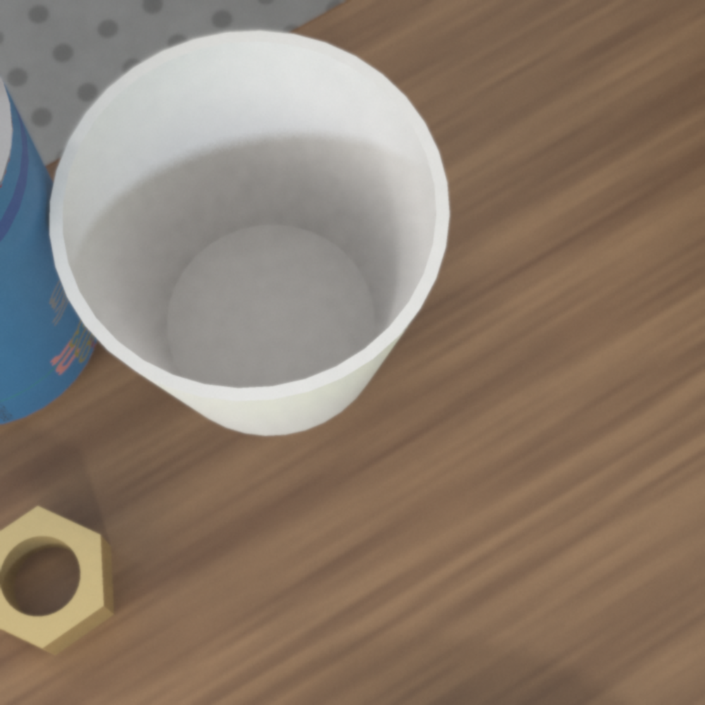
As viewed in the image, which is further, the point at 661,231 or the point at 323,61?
the point at 661,231

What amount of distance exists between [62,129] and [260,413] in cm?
84.1

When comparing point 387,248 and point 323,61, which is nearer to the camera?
point 323,61

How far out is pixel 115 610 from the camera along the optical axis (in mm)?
403

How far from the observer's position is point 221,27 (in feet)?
3.872

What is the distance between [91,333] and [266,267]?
0.174 feet

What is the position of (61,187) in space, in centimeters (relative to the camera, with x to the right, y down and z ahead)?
(-6.7, -3.8, 34.7)

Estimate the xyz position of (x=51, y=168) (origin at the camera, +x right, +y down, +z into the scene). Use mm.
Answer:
(-88, -54, 442)

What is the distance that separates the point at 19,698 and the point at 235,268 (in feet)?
0.429

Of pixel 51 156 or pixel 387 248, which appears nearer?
pixel 387 248

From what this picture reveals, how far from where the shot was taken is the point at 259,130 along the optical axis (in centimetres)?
39.0

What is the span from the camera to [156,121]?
0.372m

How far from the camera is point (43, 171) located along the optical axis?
1.147 ft

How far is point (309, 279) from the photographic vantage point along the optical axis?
0.426 m

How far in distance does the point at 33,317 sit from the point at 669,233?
7.25 inches

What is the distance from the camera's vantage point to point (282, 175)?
408 mm

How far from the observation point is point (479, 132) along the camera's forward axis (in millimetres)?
444

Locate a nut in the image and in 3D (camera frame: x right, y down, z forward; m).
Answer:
[89,591], at (-0.068, 0.062, 0.387)
